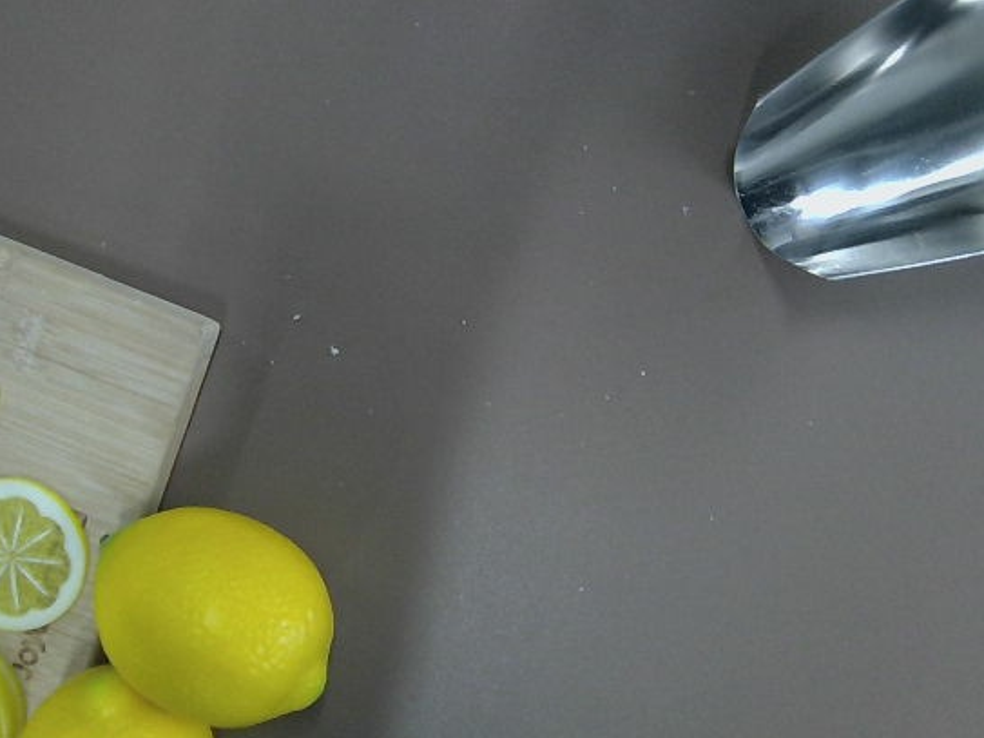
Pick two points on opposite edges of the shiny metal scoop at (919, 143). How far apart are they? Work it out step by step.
True size ≈ 9.0 cm
Edge pixels: (893, 8), (942, 261)
Apparent size = √((942 − 893)² + (261 − 8)²) = 258 px
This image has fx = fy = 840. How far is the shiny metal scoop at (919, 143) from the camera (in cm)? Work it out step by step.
Distance = focal length × true size ÷ apparent size = 840 × 9.0 ÷ 258 = 29.3 cm
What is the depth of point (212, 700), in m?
0.27
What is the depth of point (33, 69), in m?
0.32
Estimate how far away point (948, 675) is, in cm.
31.6
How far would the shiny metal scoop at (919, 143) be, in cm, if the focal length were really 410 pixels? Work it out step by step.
Distance = focal length × true size ÷ apparent size = 410 × 9.0 ÷ 258 = 14.3 cm
